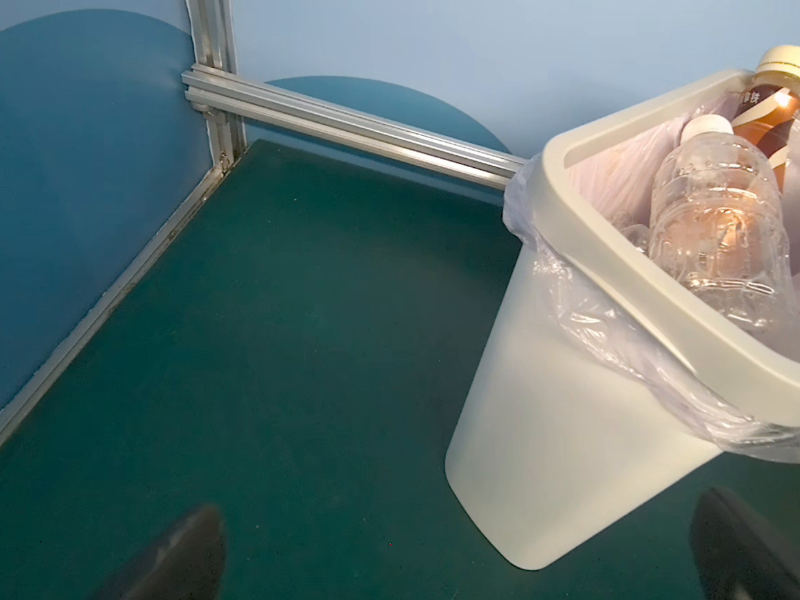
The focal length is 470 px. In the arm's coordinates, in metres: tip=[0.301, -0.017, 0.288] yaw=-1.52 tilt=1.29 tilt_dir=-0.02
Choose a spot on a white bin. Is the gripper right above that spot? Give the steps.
White bin: pixel (567, 443)
Where the gripper would land: below the image
Offset right in the image ≈ 0.089 m
Offset up in the image ≈ 0.071 m
Image right, in the arm's axes = (cos(yaw), sin(yaw)) = (cos(-1.52), sin(-1.52)) = (0.051, -0.999)
Image up, in the arm's axes = (-sin(yaw), cos(yaw)) = (0.999, 0.051)
Move = offset right × image right + offset up × image up = 0.089 × (0.051, -0.999) + 0.071 × (0.999, 0.051) = (0.075, -0.085) m
Target = tip + move = (0.301, -0.017) + (0.075, -0.085) = (0.376, -0.102) m
Distance to move = √(0.075² + (-0.085)²) = 0.113 m
Lined up (within 0.02 m)? 0.113 ≥ 0.02, so no
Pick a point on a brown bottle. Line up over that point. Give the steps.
Brown bottle: pixel (771, 99)
Where the gripper would land: below the image
Offset right in the image ≈ 0.210 m
Offset up in the image ≈ 0.235 m
Image right, in the arm's axes = (cos(yaw), sin(yaw)) = (cos(-1.52), sin(-1.52)) = (0.051, -0.999)
Image up, in the arm's axes = (-sin(yaw), cos(yaw)) = (0.999, 0.051)
Move = offset right × image right + offset up × image up = 0.210 × (0.051, -0.999) + 0.235 × (0.999, 0.051) = (0.245, -0.198) m
Target = tip + move = (0.301, -0.017) + (0.245, -0.198) = (0.546, -0.215) m
Distance to move = √(0.245² + (-0.198)²) = 0.315 m
Already lined up (within 0.02 m)? 0.315 ≥ 0.02, so no
